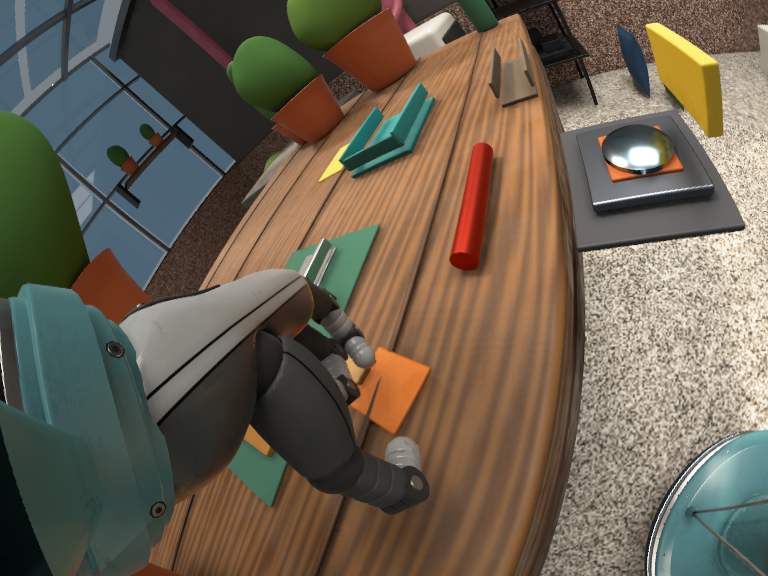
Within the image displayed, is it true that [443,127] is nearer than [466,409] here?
No

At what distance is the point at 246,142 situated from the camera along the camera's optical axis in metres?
3.411

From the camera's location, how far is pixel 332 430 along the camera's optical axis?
0.085 meters

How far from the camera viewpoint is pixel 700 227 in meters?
0.112

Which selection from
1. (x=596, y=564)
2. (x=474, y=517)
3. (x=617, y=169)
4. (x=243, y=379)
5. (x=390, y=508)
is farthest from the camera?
(x=596, y=564)

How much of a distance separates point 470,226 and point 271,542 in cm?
29.8

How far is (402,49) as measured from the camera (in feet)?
2.331

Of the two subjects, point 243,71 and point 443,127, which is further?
point 243,71

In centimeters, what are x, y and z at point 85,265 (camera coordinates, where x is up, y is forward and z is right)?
(3.2, 30.0, -42.4)

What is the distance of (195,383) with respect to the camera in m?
0.053

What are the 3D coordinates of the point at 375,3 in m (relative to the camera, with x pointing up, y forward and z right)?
(0.791, 0.616, -0.024)

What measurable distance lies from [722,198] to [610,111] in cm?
195.1

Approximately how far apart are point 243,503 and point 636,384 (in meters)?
1.022

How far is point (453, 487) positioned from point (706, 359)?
103.1cm

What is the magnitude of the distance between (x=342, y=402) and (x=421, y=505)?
10.8 centimetres

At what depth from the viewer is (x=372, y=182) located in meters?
0.428

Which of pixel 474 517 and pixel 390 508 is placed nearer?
pixel 390 508

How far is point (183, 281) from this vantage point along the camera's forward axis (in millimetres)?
3179

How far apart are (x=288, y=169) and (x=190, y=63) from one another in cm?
322.1

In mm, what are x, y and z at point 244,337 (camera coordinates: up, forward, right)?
(-12, 73, -35)

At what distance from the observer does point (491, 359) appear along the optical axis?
0.573ft

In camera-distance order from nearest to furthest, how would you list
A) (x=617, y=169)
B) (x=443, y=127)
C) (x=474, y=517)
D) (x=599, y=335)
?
(x=474, y=517) → (x=617, y=169) → (x=443, y=127) → (x=599, y=335)

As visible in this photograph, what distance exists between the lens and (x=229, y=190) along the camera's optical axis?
3.698 metres
